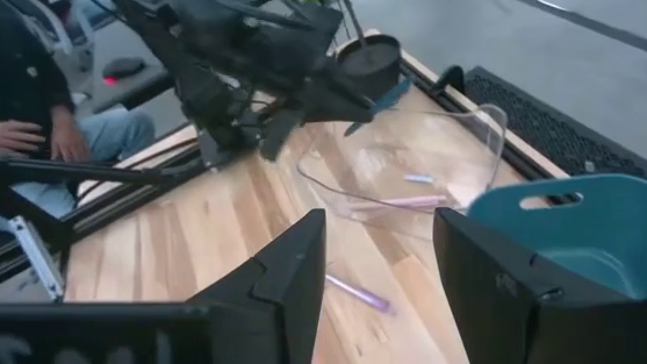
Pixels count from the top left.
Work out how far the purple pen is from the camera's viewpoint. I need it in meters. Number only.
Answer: 0.479
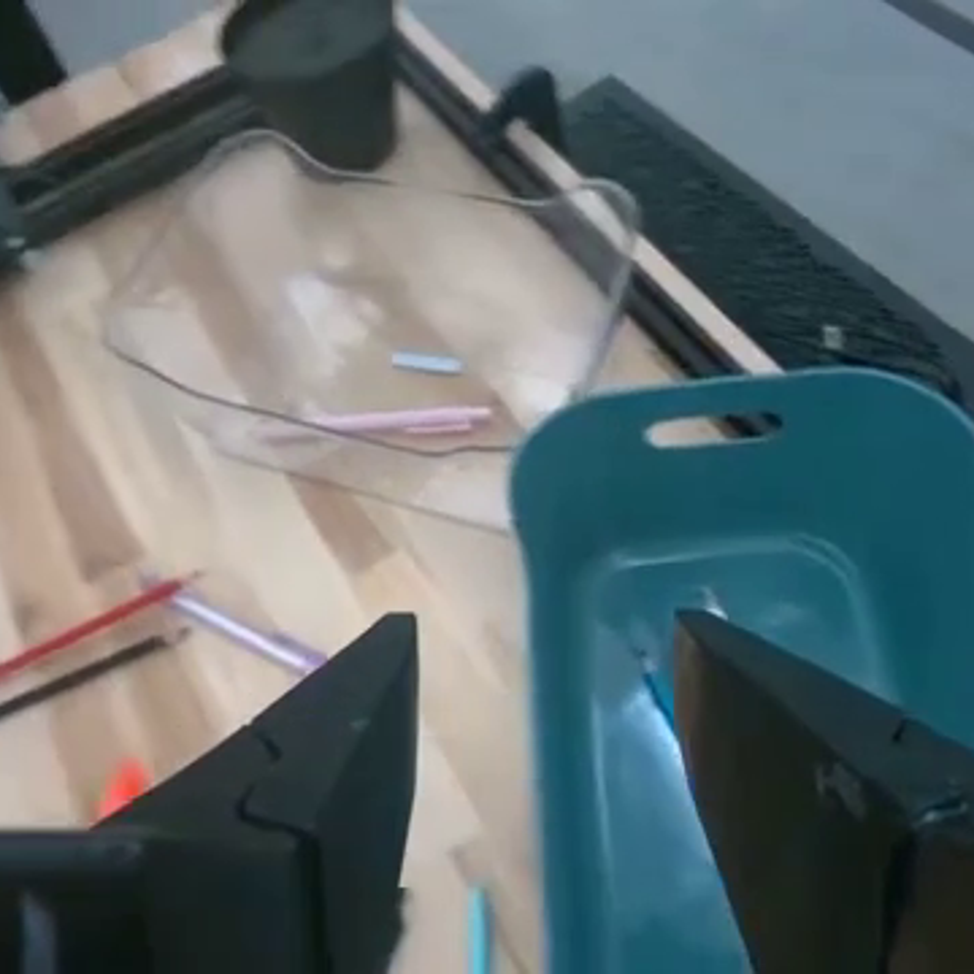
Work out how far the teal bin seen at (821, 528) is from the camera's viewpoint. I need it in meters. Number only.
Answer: 0.429
